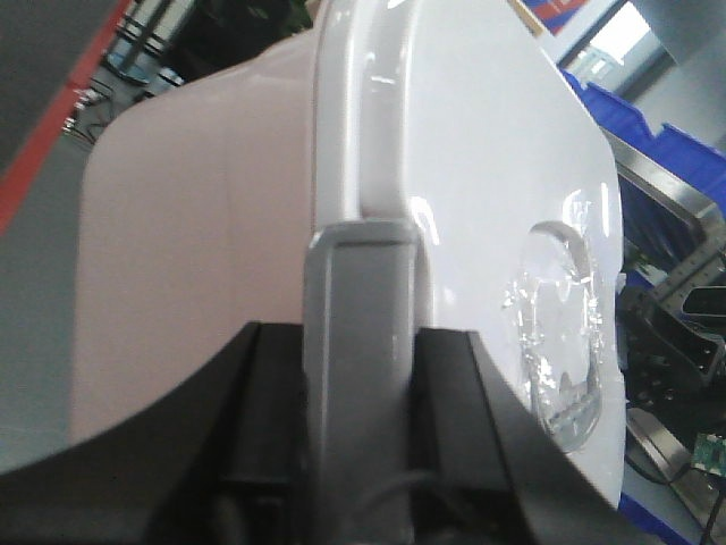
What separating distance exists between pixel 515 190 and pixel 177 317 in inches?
4.43

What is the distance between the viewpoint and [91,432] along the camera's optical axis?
0.626 ft

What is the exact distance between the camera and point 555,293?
210mm

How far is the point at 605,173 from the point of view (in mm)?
274

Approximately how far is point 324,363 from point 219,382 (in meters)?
0.018

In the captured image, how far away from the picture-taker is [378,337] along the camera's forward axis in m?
0.098

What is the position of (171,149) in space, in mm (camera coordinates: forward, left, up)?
(172, 54, 30)

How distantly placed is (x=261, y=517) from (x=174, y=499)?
0.067 ft

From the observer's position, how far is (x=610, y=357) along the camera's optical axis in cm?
26.3

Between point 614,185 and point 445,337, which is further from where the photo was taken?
point 614,185

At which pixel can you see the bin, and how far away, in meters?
(194,227), 0.159 meters

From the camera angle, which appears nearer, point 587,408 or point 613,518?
point 613,518

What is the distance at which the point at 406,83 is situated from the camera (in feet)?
0.395

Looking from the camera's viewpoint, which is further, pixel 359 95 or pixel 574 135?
pixel 574 135

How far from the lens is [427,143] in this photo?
0.430ft

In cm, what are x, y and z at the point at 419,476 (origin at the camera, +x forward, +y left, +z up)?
(8.6, -1.1, -3.5)

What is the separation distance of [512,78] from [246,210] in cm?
10.0

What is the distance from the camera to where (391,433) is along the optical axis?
9.4 centimetres
